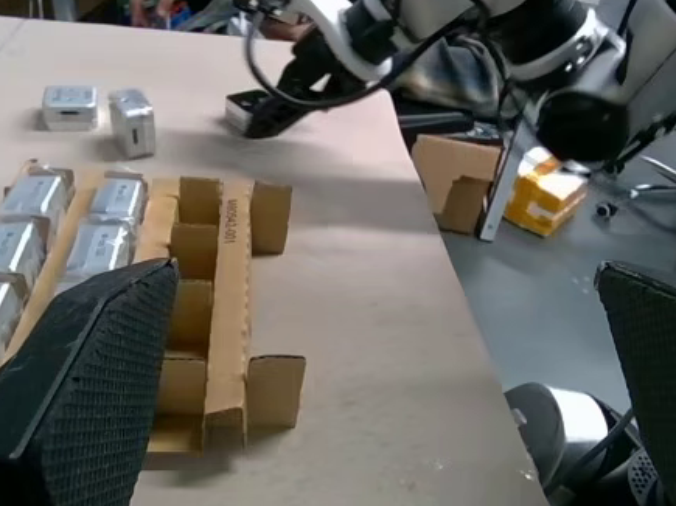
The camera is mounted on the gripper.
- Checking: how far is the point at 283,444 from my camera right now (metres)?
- 0.279 metres
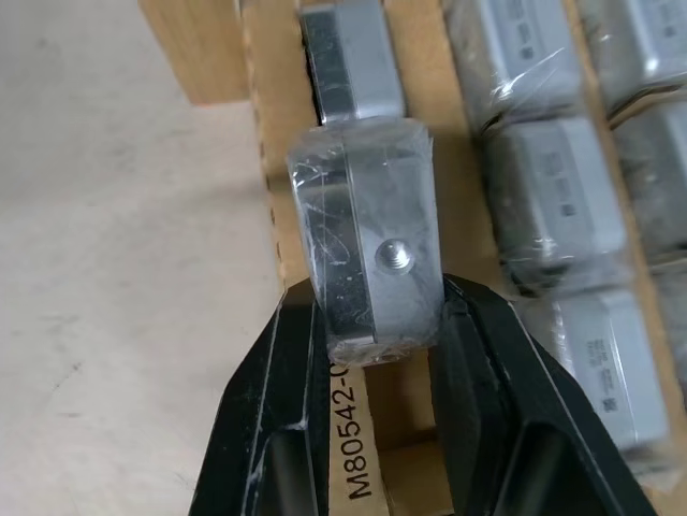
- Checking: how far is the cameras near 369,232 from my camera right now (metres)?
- 0.077 metres
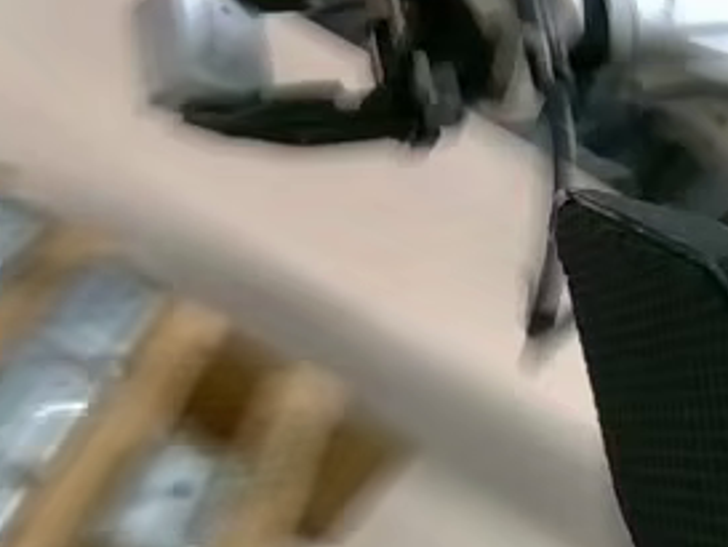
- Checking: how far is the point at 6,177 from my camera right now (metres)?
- 0.392 metres
